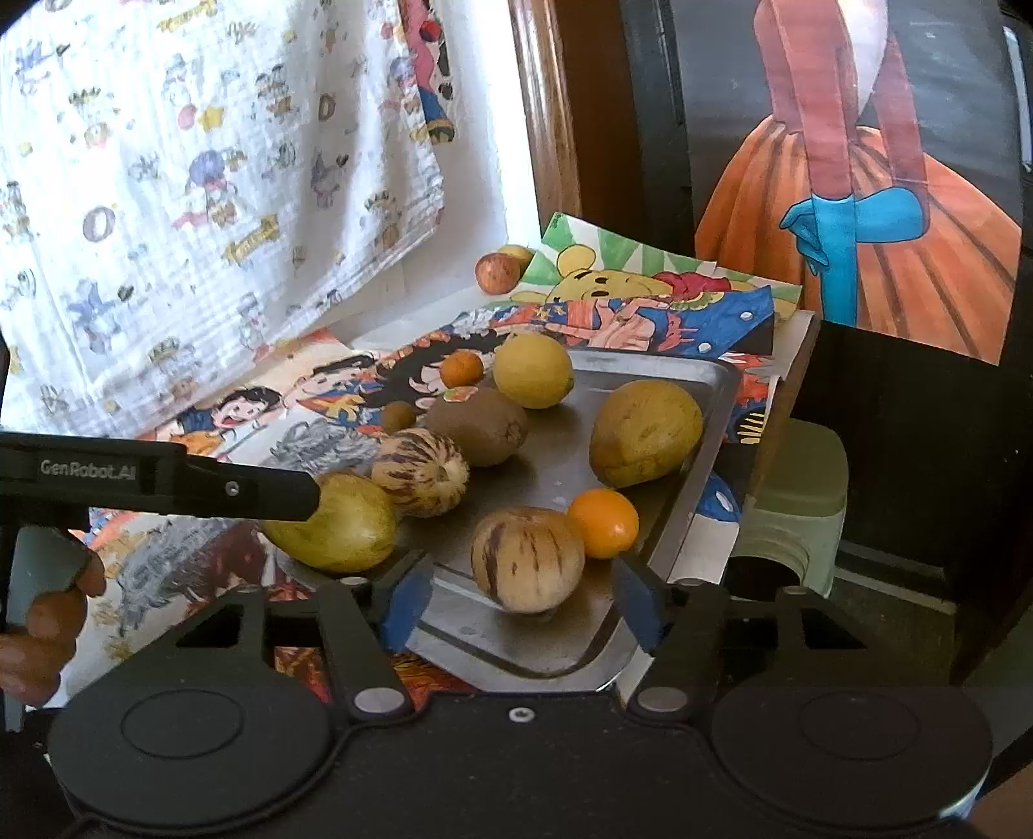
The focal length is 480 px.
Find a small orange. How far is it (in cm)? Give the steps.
Position in the image: (464, 368)
Endpoints: (440, 371), (482, 365)
Apparent size = √((482 − 440)² + (371 − 365)²) = 42 px
Physical size ≈ 3.6 cm
Depth = focal length × physical size / apparent size = 480 × 3.6 / 42 = 41.1 cm
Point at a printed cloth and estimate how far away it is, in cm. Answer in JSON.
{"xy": [210, 170], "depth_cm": 34.5}
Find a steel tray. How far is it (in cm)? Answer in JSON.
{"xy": [572, 648], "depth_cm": 18.1}
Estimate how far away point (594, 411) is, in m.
0.345
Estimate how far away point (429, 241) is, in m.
0.632
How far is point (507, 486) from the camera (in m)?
0.286
